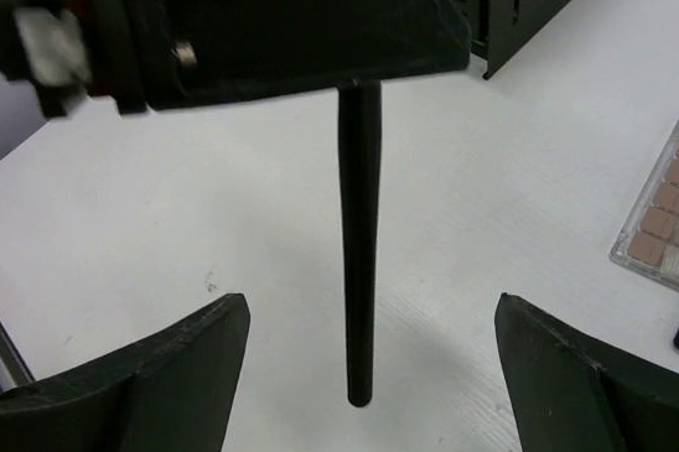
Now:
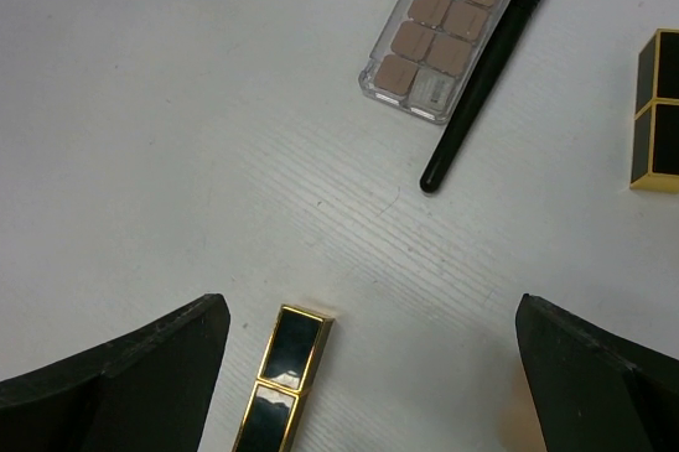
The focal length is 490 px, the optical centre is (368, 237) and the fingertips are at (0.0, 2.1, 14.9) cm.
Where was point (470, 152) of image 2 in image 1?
out of view
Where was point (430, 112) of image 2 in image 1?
out of view
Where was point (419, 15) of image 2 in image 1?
[663, 203]
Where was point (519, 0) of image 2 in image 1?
out of view
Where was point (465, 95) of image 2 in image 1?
out of view
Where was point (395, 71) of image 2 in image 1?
[646, 245]
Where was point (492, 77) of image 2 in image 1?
out of view
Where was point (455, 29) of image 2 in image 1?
out of view
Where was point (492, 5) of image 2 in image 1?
out of view
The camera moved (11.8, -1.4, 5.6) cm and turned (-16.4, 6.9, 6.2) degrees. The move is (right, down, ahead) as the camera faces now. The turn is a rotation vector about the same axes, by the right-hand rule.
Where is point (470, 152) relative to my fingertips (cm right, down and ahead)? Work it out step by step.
Match in image 1: out of view, so can't triangulate
Depth ≈ 25.2 cm
Right of the camera = (x − centre x) × depth ÷ focal length = (470 − 368) × 25.2 ÷ 490 = 5.2 cm
Down from the camera = (y − centre y) × depth ÷ focal length = (152 − 237) × 25.2 ÷ 490 = -4.4 cm
From the fingertips = (right, down, depth) − fingertips = (5.2, -4.4, 25.2) − (0.0, 2.1, 14.9) = (5.2, -6.5, 10.3) cm
Would closing now pinch that exact spot? no
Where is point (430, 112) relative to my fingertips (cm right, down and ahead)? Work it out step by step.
Match in image 1: out of view, so can't triangulate
Depth ≈ 25.0 cm
Right of the camera = (x − centre x) × depth ÷ focal length = (430 − 368) × 25.0 ÷ 490 = 3.2 cm
Down from the camera = (y − centre y) × depth ÷ focal length = (112 − 237) × 25.0 ÷ 490 = -6.4 cm
From the fingertips = (right, down, depth) − fingertips = (3.2, -6.4, 25.0) − (0.0, 2.1, 14.9) = (3.2, -8.5, 10.1) cm
Would closing now pinch that exact spot? no
